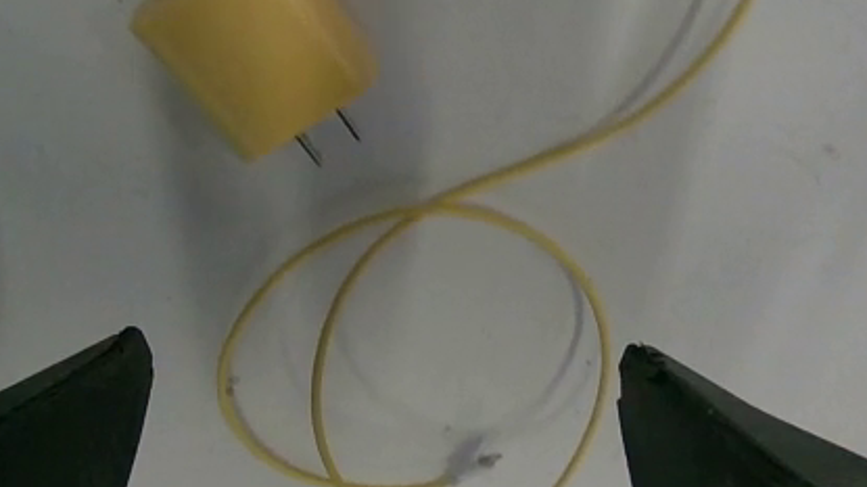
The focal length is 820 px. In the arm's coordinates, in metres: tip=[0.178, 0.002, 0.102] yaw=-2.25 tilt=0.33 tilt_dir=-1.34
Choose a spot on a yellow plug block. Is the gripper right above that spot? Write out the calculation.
Yellow plug block: pixel (258, 36)
Where the gripper would land: (323, 119)
Error right in the image ≈ -0.015 m
Error up in the image ≈ 0.035 m
Image right, in the arm's axes = (cos(yaw), sin(yaw)) = (cos(-2.25), sin(-2.25)) = (-0.628, -0.778)
Image up, in the arm's axes = (-sin(yaw), cos(yaw)) = (0.778, -0.628)
Move = error right × image right + error up × image up = -0.015 × (-0.628, -0.778) + 0.035 × (0.778, -0.628) = (0.037, -0.010) m
New position = tip + move = (0.178, 0.002) + (0.037, -0.010) = (0.215, -0.008) m
Distance to move = √(0.037² + (-0.010)²) = 0.038 m
Lined up (within 0.02 m)? 0.038 ≥ 0.02, so no
